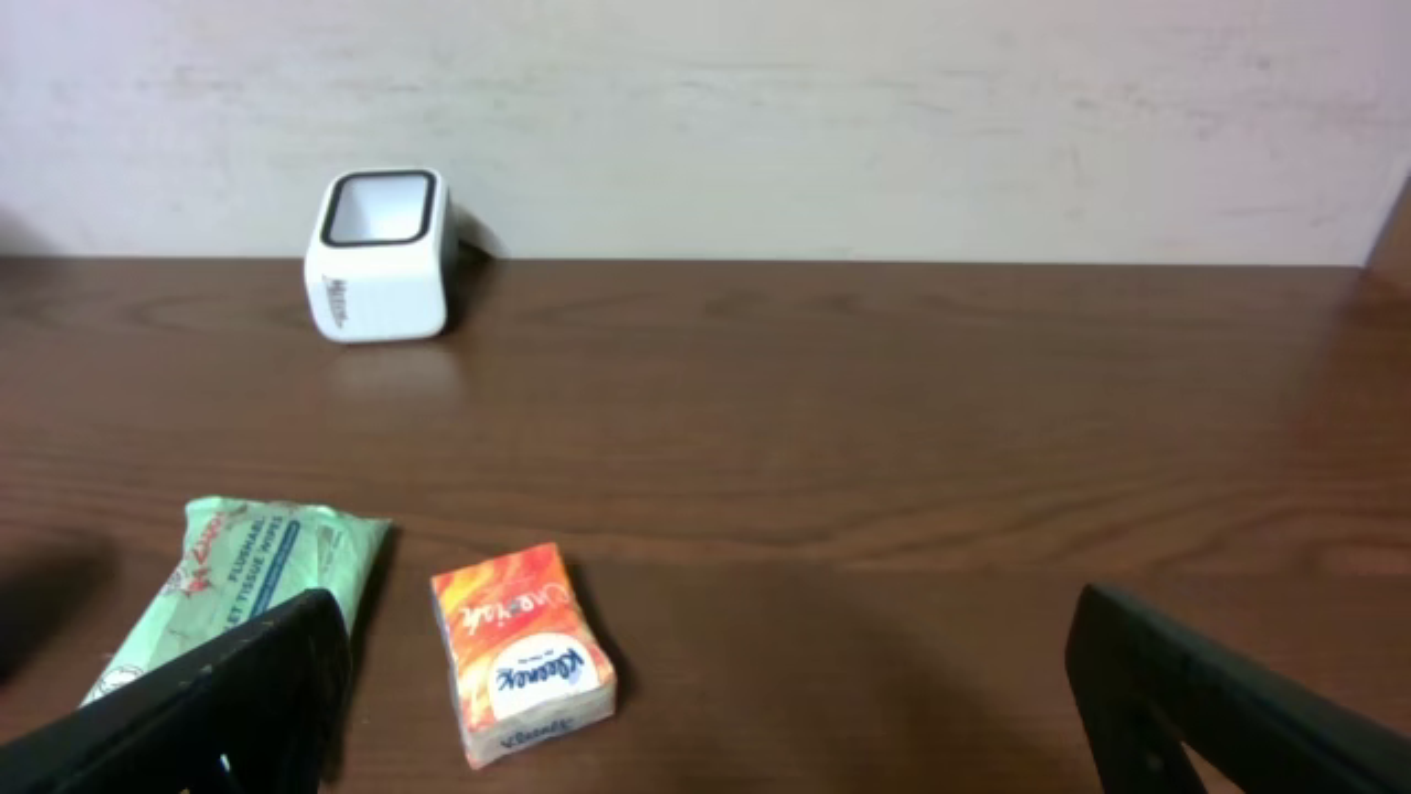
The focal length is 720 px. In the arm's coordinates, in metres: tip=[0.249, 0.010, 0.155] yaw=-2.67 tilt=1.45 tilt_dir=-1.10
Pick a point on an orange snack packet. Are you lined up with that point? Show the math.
Orange snack packet: pixel (532, 669)
Spot straight below the gripper: below the image
Gap right in the image ~ -0.060 m
Gap up in the image ~ 0.094 m
Image right, in the arm's axes = (cos(yaw), sin(yaw)) = (cos(-2.67), sin(-2.67)) = (-0.891, -0.454)
Image up, in the arm's axes = (-sin(yaw), cos(yaw)) = (0.454, -0.891)
Move = gap right * image right + gap up * image up = -0.060 * (-0.891, -0.454) + 0.094 * (0.454, -0.891) = (0.096, -0.057) m
Target = tip + move = (0.249, 0.010) + (0.096, -0.057) = (0.345, -0.047) m
Distance to move = sqrt(0.096**2 + (-0.057)**2) = 0.112 m
Lined up (within 0.02 m)? 0.112 >= 0.02, so no
